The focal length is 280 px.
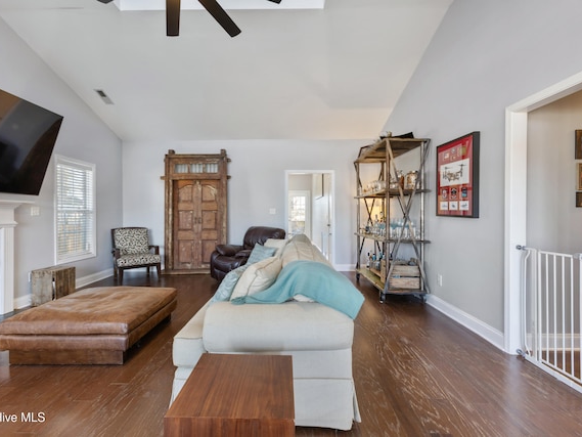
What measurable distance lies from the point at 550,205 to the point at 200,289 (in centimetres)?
417

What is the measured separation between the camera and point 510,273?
2381 millimetres

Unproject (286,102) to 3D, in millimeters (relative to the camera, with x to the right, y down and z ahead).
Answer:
(-78, -1869, 4464)

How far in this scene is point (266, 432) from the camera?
0.82 m

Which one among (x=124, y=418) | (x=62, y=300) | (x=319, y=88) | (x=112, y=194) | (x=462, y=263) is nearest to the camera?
(x=124, y=418)

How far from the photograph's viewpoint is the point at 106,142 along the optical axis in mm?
4819

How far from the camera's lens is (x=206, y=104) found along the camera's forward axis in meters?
4.44

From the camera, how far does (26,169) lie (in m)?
3.07

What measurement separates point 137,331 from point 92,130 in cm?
385

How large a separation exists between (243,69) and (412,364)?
13.0 feet

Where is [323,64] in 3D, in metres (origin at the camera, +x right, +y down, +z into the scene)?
(0.44, -2.10, 3.80)

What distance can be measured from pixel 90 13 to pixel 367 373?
4.57 m

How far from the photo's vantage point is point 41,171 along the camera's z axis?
3269mm

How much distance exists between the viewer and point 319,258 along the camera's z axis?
86.7 inches

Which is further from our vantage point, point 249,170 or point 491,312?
point 249,170

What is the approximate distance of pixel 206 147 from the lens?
5360 millimetres

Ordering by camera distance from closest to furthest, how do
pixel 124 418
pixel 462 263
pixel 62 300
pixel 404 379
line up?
pixel 124 418, pixel 404 379, pixel 62 300, pixel 462 263

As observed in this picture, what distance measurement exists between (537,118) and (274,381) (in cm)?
299

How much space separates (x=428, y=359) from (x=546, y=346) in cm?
87

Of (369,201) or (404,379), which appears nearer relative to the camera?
(404,379)

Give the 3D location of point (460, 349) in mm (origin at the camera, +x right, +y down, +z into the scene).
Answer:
(1443, 1117, 2426)

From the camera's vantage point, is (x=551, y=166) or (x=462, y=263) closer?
(x=551, y=166)

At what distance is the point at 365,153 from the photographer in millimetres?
4288
